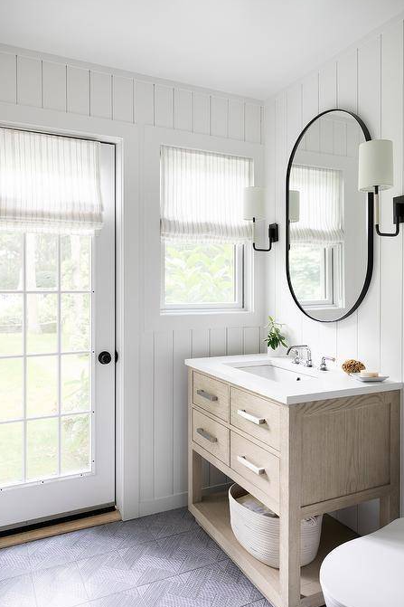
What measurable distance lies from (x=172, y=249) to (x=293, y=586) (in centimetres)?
178

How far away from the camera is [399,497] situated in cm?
200

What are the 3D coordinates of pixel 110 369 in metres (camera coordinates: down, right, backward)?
(0.38, -0.53, -2.60)

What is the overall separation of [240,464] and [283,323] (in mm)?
973

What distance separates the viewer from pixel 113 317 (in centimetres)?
259

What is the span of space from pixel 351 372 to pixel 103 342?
1343 mm

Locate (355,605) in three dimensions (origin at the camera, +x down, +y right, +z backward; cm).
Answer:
(85, 43, -128)

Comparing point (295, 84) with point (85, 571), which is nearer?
point (85, 571)

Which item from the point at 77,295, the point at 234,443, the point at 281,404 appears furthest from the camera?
the point at 77,295

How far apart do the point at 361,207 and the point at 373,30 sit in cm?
81

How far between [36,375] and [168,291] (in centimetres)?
87

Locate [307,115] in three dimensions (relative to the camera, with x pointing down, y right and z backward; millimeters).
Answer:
(-1051, 591, -2503)

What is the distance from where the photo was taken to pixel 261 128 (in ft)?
9.44

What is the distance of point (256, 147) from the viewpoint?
2.84 meters

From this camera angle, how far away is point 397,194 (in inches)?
77.8

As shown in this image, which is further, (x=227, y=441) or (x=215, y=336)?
(x=215, y=336)

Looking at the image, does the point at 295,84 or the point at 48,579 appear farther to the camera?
the point at 295,84

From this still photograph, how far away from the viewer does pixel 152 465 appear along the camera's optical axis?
103 inches

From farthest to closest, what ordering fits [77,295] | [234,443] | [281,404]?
[77,295], [234,443], [281,404]

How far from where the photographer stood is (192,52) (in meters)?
2.28

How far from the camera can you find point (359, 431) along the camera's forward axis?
6.23ft

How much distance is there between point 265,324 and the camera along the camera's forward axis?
291cm

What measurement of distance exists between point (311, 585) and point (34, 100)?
2.60 m
